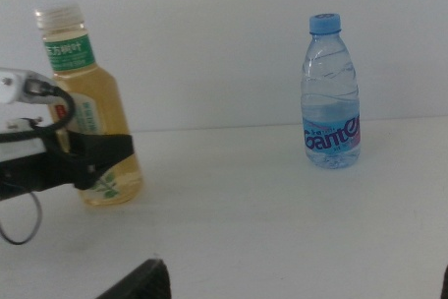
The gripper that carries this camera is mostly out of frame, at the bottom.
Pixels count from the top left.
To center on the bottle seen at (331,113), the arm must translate right.
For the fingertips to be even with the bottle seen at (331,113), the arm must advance 370 millimetres.
